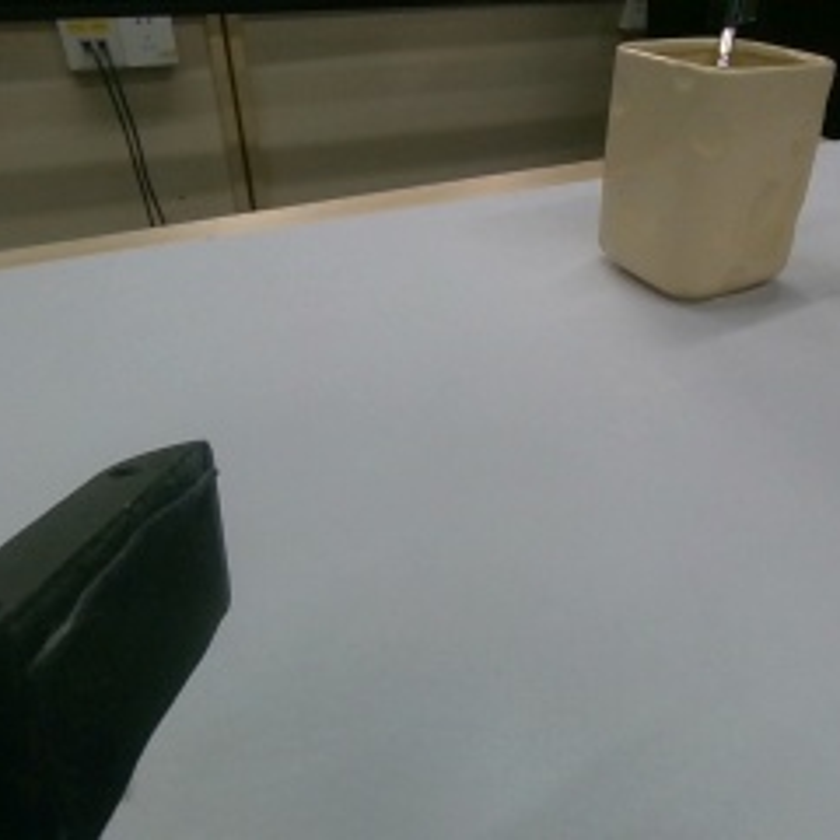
Prompt: Would a 4.6 cm gap between the fingers be too small for the cream square cup? Write 1 for yes and 0 for no.
Response: 1

Prompt: which direction does the cream square cup have to move sideways to be centered in the pic?
Response: left

